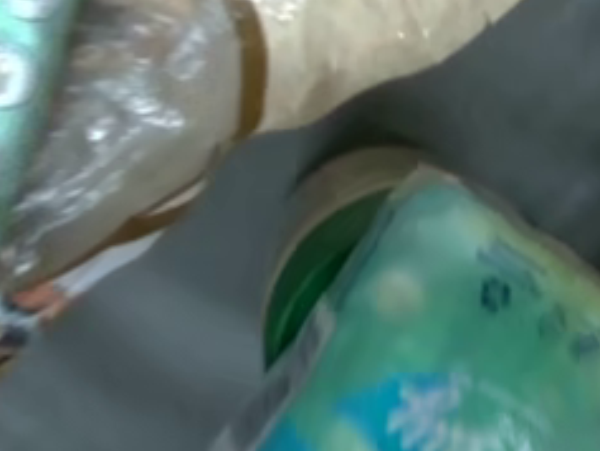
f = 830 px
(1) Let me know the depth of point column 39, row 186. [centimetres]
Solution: 19 cm
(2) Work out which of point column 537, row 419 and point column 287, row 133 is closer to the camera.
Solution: point column 537, row 419
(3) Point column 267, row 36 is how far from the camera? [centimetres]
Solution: 19 cm
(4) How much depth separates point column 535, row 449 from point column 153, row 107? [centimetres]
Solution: 7 cm
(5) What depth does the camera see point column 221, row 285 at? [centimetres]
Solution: 23 cm
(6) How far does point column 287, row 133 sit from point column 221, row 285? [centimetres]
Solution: 5 cm
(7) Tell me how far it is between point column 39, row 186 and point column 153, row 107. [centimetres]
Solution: 3 cm
